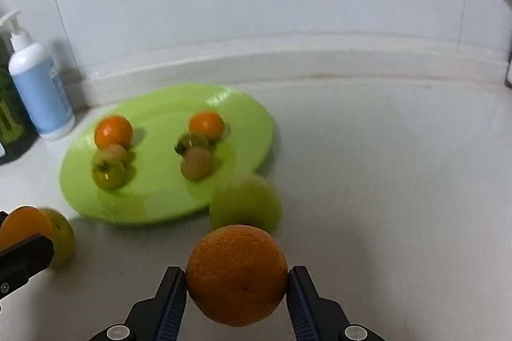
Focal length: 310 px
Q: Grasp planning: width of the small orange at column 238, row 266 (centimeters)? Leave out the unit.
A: 3.9
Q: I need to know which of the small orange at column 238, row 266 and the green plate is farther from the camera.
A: green plate
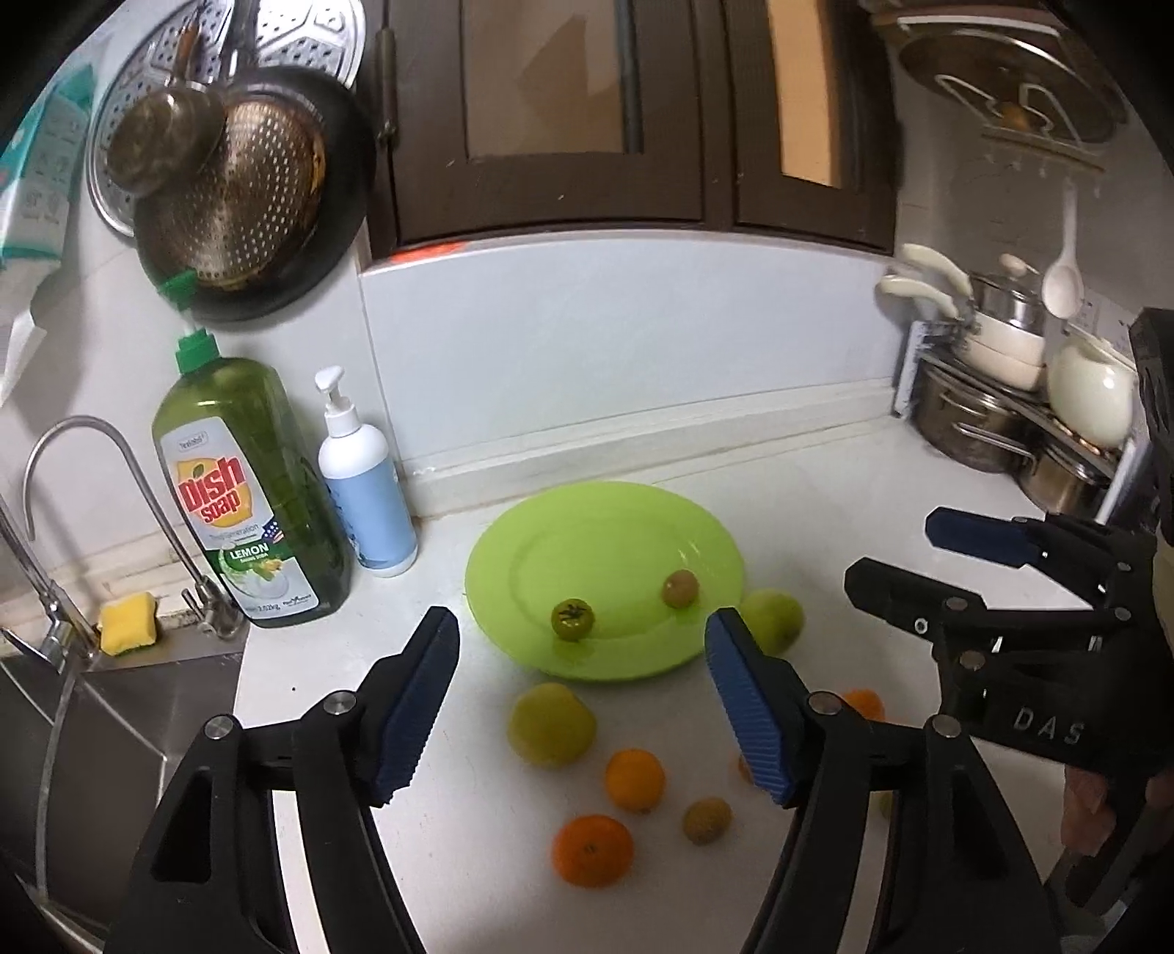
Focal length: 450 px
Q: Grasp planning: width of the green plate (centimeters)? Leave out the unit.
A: 21.6
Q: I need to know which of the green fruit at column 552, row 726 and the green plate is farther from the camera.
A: green plate
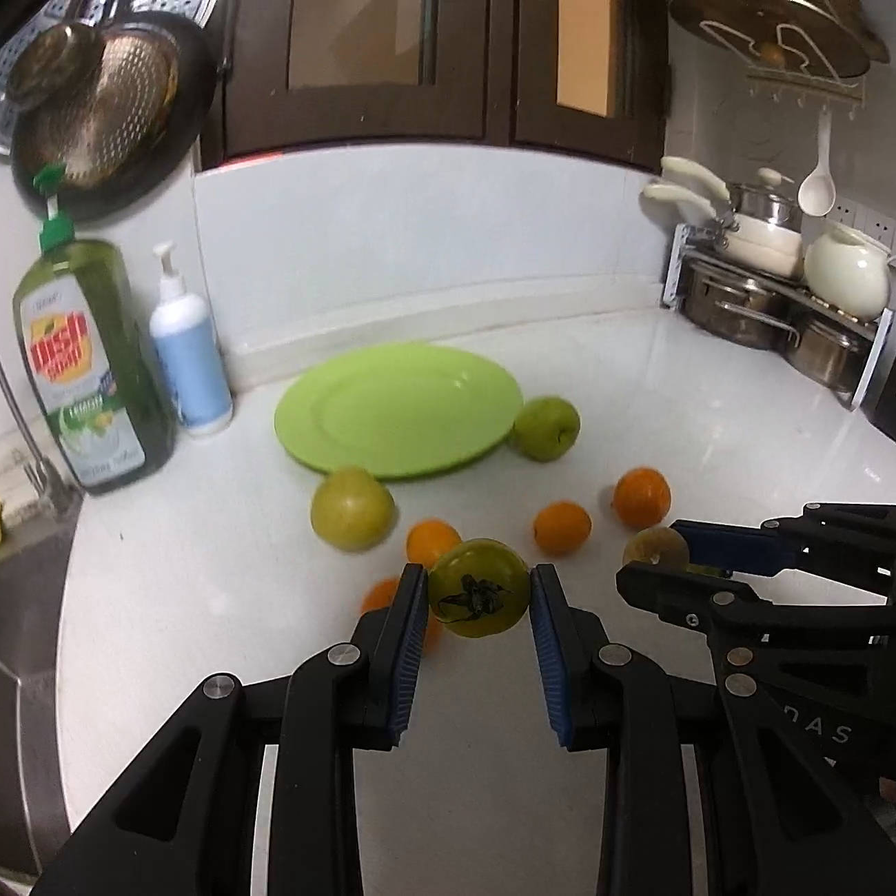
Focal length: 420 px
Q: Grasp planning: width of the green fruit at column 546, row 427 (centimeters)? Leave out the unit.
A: 4.8
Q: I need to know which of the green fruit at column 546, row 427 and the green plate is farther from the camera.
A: green plate
